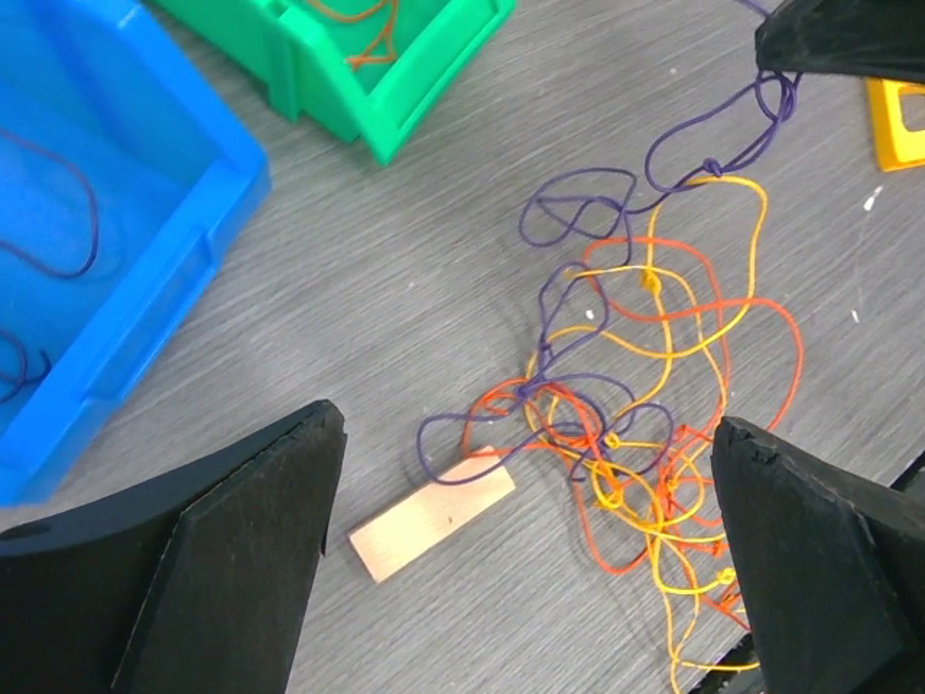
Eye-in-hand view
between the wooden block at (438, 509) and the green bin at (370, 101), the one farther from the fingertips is the green bin.
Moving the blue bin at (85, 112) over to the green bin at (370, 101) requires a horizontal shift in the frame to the right.
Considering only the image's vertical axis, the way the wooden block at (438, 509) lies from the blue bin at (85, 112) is down.
